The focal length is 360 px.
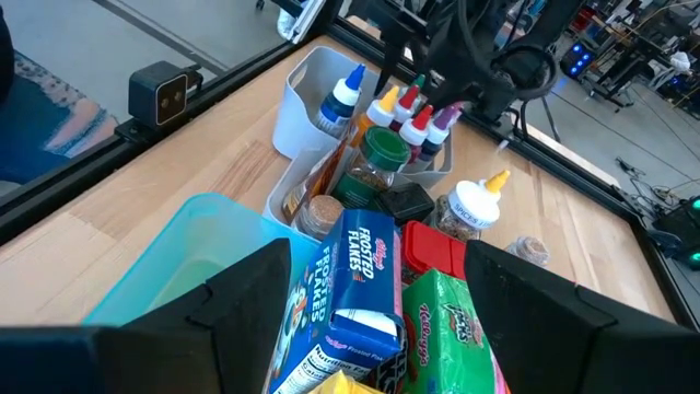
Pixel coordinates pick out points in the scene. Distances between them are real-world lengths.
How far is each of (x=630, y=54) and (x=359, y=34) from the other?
19.448 ft

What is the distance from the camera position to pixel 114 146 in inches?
12.26

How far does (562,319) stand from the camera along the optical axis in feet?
0.214

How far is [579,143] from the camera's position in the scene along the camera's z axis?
3.554m

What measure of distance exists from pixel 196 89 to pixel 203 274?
0.769ft

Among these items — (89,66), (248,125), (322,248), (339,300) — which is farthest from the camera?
(89,66)

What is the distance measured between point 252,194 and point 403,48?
0.211 metres

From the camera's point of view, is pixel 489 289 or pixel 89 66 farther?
pixel 89 66

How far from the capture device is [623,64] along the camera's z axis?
494.7 centimetres

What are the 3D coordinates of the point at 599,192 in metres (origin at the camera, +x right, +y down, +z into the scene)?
(0.503, -0.005, 0.707)

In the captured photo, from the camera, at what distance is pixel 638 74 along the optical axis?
492.8 centimetres

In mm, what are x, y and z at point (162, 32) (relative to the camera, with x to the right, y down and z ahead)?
(-993, -865, 1884)

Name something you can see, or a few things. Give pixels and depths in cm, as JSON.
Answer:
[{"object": "yellow-tipped bottle", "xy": [471, 203], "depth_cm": 29.8}]

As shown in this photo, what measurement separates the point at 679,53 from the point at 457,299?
252.31 inches

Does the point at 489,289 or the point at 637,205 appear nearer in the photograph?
the point at 489,289

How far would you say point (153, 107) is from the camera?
31.3 cm

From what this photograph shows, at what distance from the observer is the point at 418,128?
36.5 centimetres

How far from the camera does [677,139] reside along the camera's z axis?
5.236 metres
